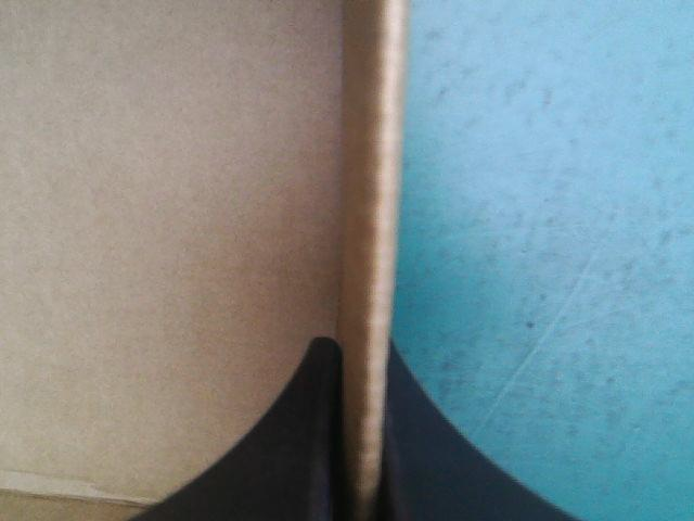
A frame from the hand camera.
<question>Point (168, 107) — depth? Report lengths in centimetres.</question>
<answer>16.8 centimetres.</answer>
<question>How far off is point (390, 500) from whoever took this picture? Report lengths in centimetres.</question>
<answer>6.5 centimetres.</answer>
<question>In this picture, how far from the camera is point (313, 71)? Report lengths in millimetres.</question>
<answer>163 millimetres.</answer>
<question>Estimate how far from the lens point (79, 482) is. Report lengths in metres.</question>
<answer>0.186 metres.</answer>
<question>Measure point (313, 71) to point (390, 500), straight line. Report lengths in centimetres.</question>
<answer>12.8 centimetres.</answer>
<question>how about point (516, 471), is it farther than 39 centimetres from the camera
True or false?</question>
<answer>False.</answer>
